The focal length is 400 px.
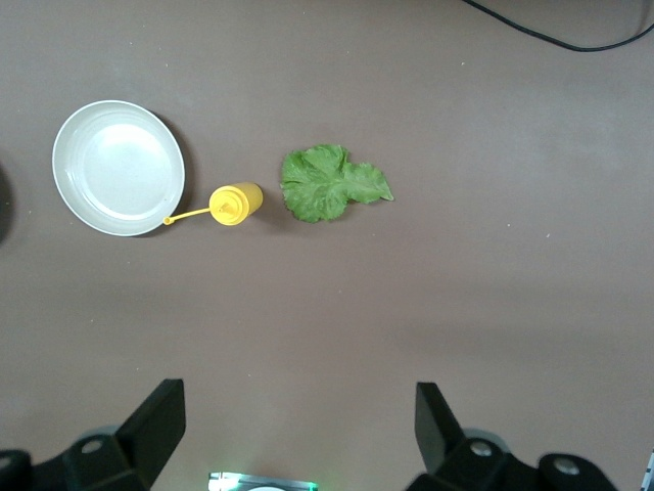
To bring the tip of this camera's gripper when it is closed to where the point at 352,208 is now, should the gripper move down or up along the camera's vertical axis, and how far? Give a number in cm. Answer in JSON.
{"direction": "up", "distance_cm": 12.0}

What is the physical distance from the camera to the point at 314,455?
700mm

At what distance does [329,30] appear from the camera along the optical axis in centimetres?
56.5

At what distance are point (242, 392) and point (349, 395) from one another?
185 millimetres

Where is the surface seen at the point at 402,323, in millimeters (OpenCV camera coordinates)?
(119, 125, 650)

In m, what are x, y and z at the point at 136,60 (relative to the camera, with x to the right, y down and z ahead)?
(-0.285, -0.275, 0.578)

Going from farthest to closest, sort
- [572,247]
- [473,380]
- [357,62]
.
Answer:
[473,380]
[572,247]
[357,62]

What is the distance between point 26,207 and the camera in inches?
24.57

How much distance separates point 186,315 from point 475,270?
18.79 inches

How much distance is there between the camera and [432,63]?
572 millimetres

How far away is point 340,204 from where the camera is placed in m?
0.59

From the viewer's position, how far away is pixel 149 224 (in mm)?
606

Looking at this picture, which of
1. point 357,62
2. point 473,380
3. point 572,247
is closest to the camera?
point 357,62

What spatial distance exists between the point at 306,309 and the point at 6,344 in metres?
0.52

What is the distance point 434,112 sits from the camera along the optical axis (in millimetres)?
585

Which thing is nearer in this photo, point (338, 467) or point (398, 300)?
point (398, 300)

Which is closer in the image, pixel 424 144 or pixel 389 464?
pixel 424 144

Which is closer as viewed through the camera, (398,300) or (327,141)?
(327,141)

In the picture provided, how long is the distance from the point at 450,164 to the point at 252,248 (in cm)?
33.2

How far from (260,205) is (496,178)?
362 mm

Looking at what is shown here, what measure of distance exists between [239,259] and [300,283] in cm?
10.6

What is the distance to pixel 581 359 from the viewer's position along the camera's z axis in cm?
65.6

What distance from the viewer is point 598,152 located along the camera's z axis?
59.2 cm

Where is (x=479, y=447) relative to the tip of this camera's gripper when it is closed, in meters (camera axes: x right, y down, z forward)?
(0.051, -0.007, -0.060)

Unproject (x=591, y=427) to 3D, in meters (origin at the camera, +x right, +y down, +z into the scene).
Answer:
(0.454, 0.312, 0.679)

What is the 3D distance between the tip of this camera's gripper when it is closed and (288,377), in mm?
537

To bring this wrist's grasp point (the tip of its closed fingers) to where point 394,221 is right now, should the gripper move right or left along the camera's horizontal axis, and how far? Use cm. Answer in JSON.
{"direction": "right", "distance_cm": 11.3}
